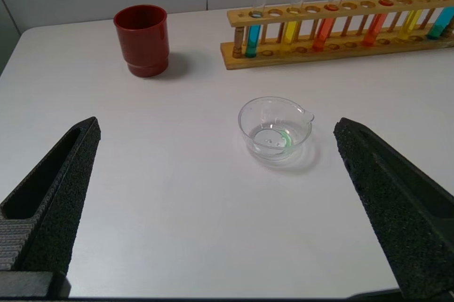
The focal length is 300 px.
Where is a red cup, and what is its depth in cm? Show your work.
Pixel: (143, 39)
Edges: (139, 5), (144, 77)
Size in pixels = √((144 − 139)² + (77 − 5)²) = 72 px
Actual size ≈ 11.5 cm
Distance from the camera = focal length × actual size ÷ size in pixels = 300 × 11.5 ÷ 72 = 47.9 cm
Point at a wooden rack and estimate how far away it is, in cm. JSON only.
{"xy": [346, 29], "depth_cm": 51.7}
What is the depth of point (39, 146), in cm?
41.7
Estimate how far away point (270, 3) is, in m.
0.657
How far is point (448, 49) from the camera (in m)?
0.516
